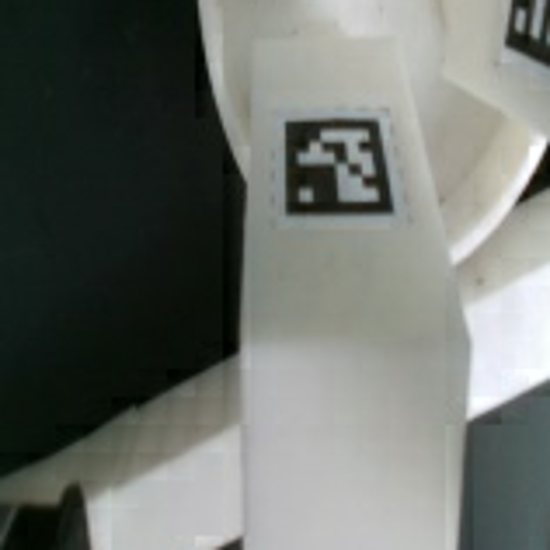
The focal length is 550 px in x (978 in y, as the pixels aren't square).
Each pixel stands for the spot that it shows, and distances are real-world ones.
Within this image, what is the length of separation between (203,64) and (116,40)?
1.03 inches

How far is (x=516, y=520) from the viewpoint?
19.8 cm

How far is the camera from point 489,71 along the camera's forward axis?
0.122 meters

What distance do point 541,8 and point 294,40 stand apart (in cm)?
5.3

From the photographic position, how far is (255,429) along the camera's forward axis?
8.4 cm

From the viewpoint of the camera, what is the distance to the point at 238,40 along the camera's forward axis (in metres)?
0.151

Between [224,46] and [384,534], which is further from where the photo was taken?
[224,46]

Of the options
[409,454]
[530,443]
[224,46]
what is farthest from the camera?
[530,443]

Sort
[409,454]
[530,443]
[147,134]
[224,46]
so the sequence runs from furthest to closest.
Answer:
1. [530,443]
2. [147,134]
3. [224,46]
4. [409,454]

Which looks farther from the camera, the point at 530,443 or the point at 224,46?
the point at 530,443

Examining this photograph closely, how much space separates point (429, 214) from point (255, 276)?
3.2cm

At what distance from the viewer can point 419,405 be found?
3.27 inches

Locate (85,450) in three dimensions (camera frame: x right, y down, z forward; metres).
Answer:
(-0.063, 0.033, 0.184)

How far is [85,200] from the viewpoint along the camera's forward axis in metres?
0.174

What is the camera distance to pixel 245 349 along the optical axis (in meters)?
0.082

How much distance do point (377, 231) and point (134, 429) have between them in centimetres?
11.1

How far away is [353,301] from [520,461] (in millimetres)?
135

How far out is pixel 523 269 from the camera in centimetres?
15.1

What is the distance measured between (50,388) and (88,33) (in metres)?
0.068

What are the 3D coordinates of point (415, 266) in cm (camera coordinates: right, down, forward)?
(2.3, -0.1, 8.9)

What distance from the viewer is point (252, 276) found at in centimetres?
8.8

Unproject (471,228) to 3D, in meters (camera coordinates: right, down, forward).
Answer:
(0.053, -0.007, 0.149)

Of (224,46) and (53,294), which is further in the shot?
(53,294)
